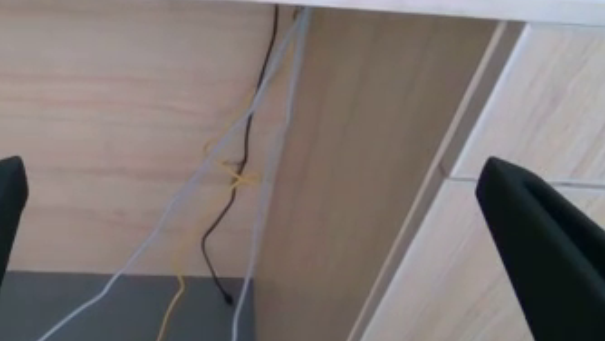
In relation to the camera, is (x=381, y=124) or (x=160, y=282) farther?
(x=160, y=282)

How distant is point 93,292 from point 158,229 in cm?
21.6

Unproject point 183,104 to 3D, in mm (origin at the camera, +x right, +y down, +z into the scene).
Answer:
(-198, -110, 983)

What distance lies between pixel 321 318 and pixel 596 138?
441mm

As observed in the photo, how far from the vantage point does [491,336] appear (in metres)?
0.610

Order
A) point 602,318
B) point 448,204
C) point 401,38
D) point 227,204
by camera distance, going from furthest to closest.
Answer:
1. point 227,204
2. point 401,38
3. point 448,204
4. point 602,318

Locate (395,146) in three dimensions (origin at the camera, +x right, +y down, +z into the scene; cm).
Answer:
(8.1, -2.1, 55.6)

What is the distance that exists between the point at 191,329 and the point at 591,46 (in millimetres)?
1021

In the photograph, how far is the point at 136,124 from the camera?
1003mm

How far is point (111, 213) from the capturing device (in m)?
1.147

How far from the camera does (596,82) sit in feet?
1.228

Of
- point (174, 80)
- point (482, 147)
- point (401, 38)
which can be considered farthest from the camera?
point (174, 80)

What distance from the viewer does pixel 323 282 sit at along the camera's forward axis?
2.495 feet

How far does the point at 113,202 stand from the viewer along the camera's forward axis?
3.699ft

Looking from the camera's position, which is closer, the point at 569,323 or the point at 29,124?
the point at 569,323

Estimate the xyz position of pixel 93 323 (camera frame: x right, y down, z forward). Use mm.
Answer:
(-432, 318, 1182)

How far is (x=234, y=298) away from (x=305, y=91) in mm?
570

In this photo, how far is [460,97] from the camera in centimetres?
44.5

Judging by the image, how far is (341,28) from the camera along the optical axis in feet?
2.430

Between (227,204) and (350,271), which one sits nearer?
(350,271)

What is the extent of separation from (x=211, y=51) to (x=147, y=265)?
56.0 cm

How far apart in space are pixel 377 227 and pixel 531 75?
24.8 centimetres

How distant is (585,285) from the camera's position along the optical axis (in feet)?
0.336
